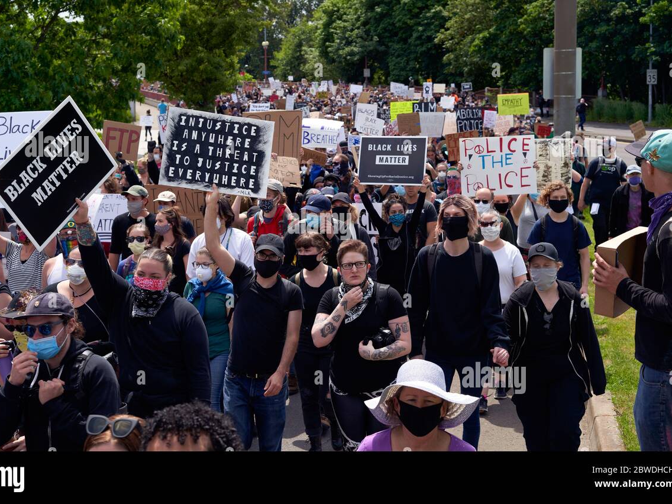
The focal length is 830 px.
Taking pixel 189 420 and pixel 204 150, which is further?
pixel 204 150

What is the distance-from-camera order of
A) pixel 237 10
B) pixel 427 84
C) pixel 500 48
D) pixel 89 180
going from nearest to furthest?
pixel 89 180, pixel 237 10, pixel 427 84, pixel 500 48

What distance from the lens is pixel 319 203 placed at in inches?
305

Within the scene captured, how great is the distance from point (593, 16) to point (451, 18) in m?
20.4

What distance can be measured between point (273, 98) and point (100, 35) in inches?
909

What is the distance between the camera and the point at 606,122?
4735cm

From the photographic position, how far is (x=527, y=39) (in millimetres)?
52002

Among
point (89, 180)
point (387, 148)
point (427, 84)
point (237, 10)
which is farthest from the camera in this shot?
point (427, 84)

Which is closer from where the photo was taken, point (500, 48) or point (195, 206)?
point (195, 206)

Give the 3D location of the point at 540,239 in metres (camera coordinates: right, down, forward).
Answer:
(1.99, -0.12, 8.10)

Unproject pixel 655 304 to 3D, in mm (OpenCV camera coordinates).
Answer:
(1532, 251, 3996)

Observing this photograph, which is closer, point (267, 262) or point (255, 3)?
point (267, 262)

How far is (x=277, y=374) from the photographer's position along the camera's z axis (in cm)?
552

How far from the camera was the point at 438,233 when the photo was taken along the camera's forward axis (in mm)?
6686

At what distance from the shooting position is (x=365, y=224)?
9704mm

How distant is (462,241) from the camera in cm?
600

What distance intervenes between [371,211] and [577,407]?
3936 millimetres

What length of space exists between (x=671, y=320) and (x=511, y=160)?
587cm

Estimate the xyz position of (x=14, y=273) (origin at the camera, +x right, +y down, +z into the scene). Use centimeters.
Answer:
(-288, 19, 737)

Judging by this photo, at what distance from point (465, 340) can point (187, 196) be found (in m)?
5.50

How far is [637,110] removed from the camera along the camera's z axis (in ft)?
147

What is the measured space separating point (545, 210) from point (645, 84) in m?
41.3

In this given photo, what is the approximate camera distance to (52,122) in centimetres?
526
